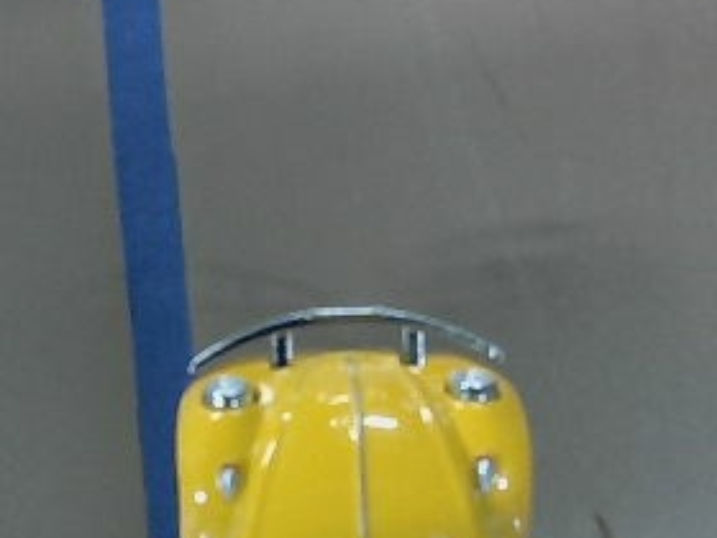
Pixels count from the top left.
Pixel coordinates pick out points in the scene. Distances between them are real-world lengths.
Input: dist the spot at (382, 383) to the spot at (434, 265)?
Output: 6 centimetres
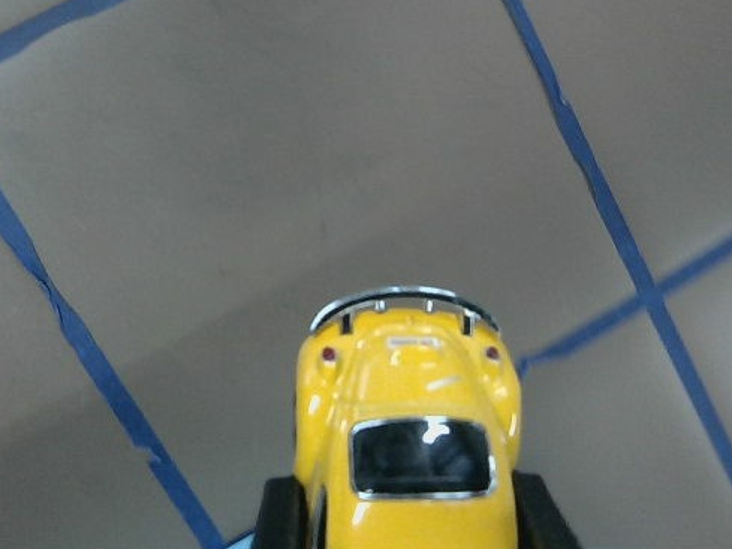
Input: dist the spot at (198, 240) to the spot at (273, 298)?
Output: 4 centimetres
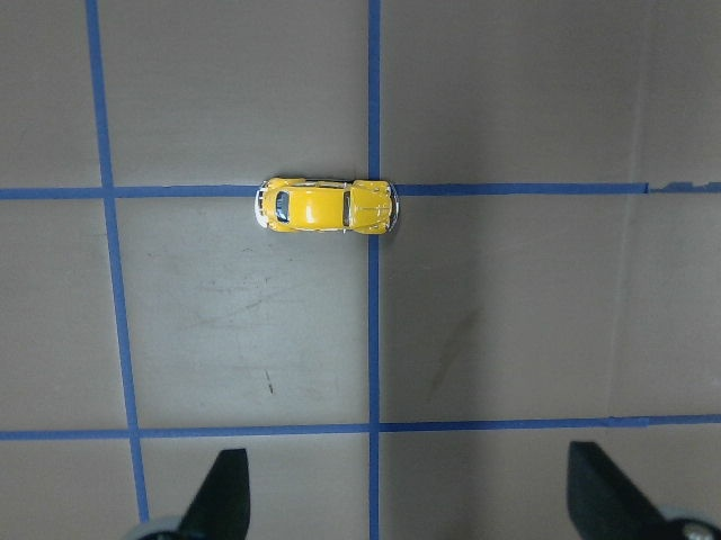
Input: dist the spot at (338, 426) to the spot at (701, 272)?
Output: 39 centimetres
